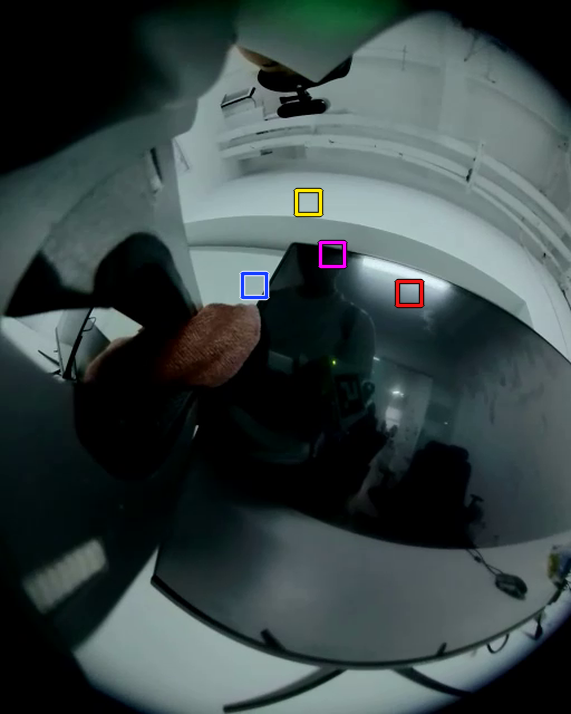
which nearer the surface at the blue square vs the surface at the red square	surface at the red square
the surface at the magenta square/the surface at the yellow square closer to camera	surface at the magenta square
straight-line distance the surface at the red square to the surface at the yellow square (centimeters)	89.9
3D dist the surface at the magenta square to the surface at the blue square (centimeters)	62.1
